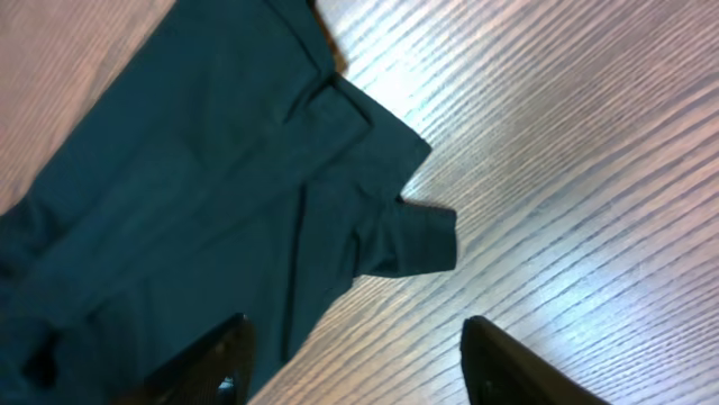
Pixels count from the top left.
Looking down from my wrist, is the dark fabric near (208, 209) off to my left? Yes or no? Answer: yes
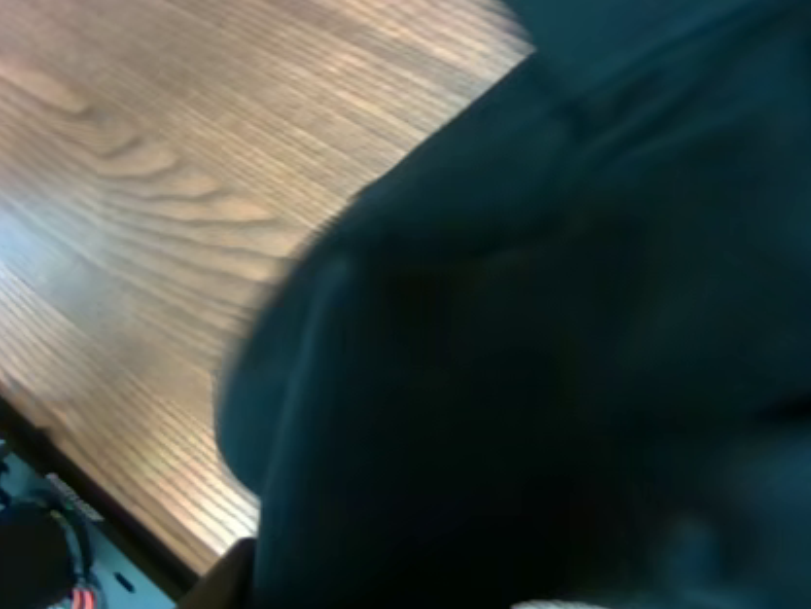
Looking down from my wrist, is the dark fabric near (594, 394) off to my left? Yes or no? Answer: no
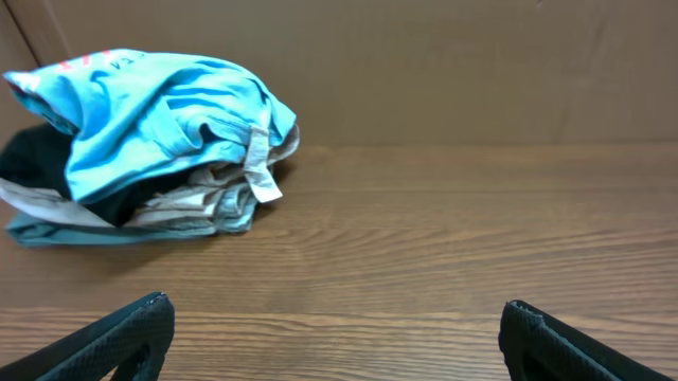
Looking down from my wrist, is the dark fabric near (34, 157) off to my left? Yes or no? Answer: yes
